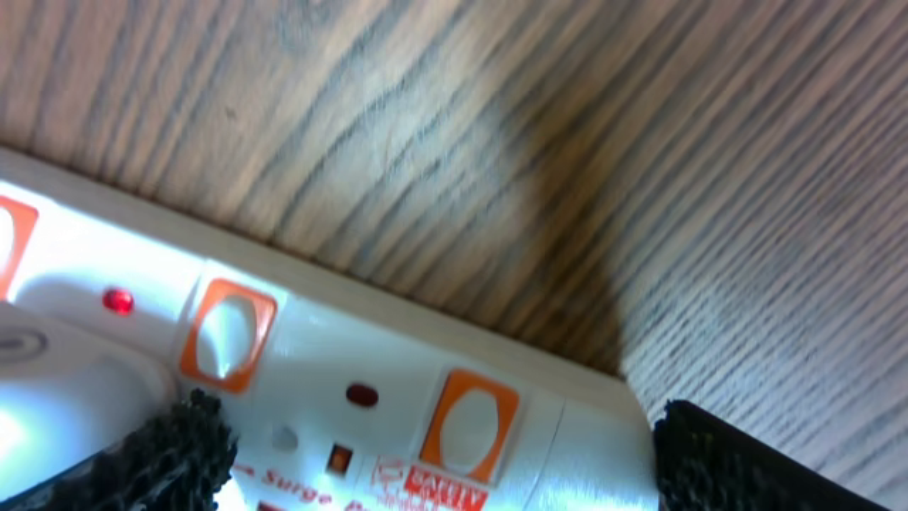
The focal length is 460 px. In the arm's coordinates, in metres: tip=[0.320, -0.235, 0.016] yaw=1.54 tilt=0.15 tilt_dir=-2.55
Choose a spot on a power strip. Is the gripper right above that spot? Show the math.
Power strip: pixel (399, 410)
Spot straight below the gripper: (449, 422)
Offset right in the picture ≈ -0.010 m
Offset up in the picture ≈ 0.003 m
Picture right, in the arm's axes = (cos(yaw), sin(yaw)) = (cos(1.54), sin(1.54)) = (0.031, 1.000)
Picture up, in the arm's axes = (-sin(yaw), cos(yaw)) = (-1.000, 0.031)
Move = offset right * picture right + offset up * picture up = -0.010 * (0.031, 1.000) + 0.003 * (-1.000, 0.031) = (-0.003, -0.010) m
New position = tip + move = (0.320, -0.235) + (-0.003, -0.010) = (0.317, -0.245) m
Distance to move = sqrt((-0.003)^2 + (-0.010)^2) = 0.010 m
Lined up (within 0.02 m)? 0.010 < 0.02, so yes
